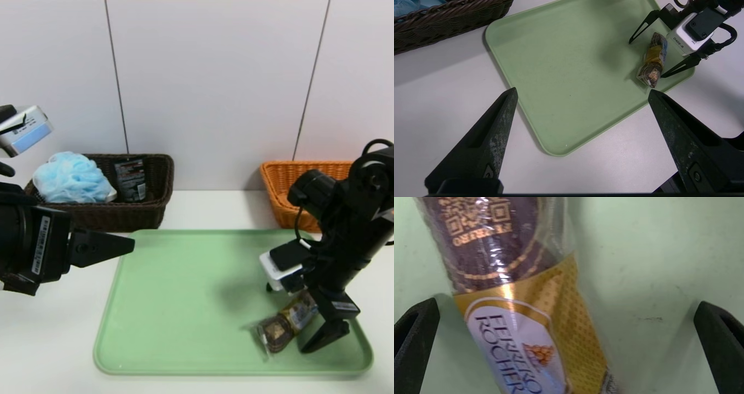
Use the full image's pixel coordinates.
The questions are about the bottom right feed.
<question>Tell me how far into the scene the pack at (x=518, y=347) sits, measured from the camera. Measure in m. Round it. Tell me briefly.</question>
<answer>From the viewpoint of this photo, the pack at (x=518, y=347) is 0.09 m away.</answer>
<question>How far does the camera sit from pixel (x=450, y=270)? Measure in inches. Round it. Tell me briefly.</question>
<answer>The distance between the lens and pixel (x=450, y=270) is 4 in.</answer>
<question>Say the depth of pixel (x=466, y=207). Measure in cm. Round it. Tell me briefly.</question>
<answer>The camera is separated from pixel (x=466, y=207) by 8 cm.</answer>
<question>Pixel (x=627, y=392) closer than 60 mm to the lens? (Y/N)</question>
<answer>N</answer>
